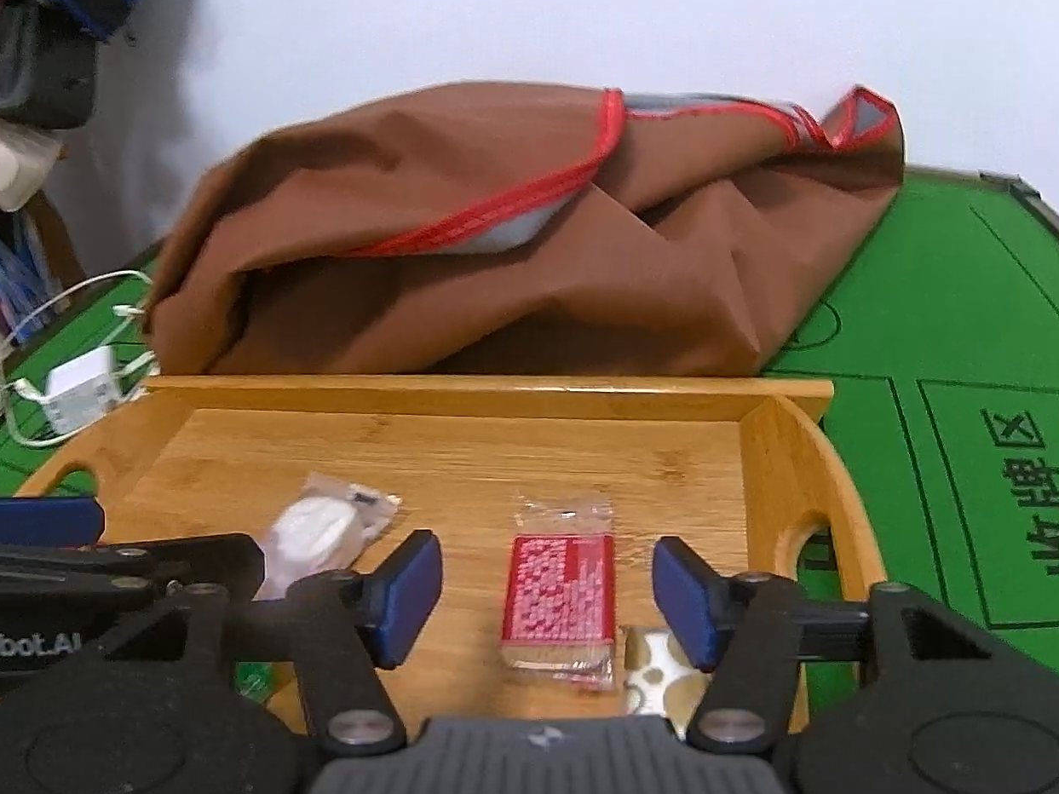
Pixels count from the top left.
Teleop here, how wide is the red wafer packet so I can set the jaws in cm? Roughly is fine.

4 cm.

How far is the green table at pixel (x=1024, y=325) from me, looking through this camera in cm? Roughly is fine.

33 cm.

